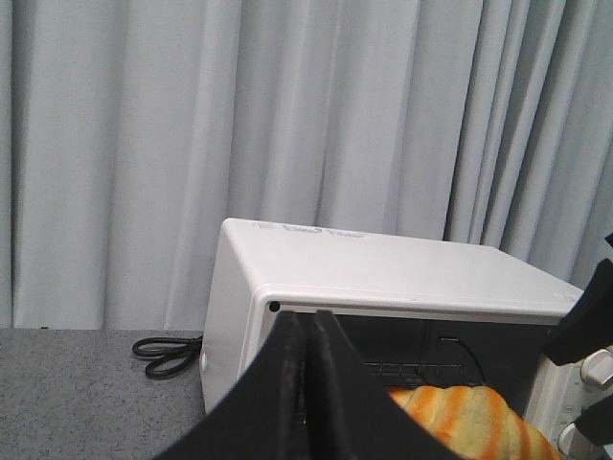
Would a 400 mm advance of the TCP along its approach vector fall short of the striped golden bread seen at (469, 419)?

No.

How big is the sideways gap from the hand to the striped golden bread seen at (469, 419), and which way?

Right 0.130 m.

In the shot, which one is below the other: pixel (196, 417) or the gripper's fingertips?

Pixel (196, 417).

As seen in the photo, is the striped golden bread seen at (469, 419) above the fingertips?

No.

